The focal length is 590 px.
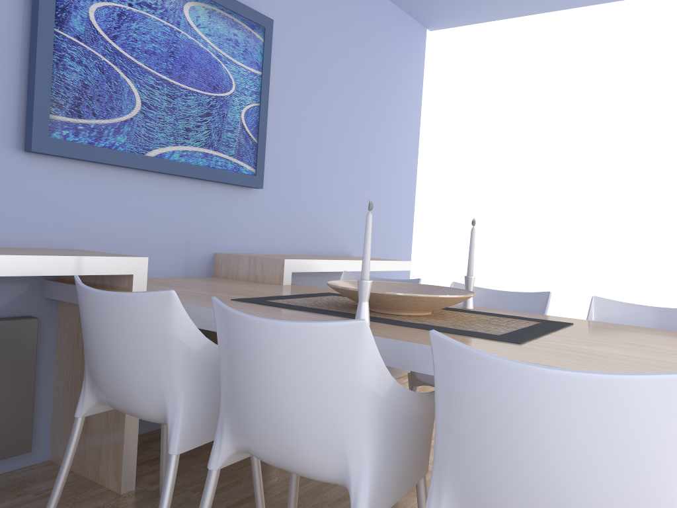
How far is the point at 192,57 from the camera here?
8.86 ft

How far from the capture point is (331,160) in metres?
3.78

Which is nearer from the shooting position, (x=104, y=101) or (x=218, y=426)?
(x=218, y=426)

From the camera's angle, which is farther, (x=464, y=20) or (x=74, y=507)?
(x=464, y=20)

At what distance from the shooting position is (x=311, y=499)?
2128 mm

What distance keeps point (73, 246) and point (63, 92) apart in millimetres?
596

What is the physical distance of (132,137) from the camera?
8.08ft

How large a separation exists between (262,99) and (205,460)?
1.81 metres

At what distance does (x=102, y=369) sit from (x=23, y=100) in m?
1.15

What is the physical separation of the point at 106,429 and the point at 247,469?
22.8 inches

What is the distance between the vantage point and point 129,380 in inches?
61.6

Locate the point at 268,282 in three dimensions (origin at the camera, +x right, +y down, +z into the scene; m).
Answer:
(-0.33, 0.13, 2.79)

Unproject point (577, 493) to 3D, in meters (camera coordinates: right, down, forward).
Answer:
(0.37, 0.38, 0.92)

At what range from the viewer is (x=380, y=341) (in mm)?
1419

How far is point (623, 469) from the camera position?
886 mm

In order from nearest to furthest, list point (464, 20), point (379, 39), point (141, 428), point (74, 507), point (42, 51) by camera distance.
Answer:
1. point (74, 507)
2. point (42, 51)
3. point (141, 428)
4. point (379, 39)
5. point (464, 20)

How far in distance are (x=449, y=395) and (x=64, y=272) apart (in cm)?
133

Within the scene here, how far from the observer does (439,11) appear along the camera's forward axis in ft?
14.4

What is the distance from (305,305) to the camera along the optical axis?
1.95 m

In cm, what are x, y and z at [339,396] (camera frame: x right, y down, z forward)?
(0, 29, 120)

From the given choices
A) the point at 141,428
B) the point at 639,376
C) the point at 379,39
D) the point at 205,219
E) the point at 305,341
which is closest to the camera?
the point at 639,376

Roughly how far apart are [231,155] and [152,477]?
5.03ft
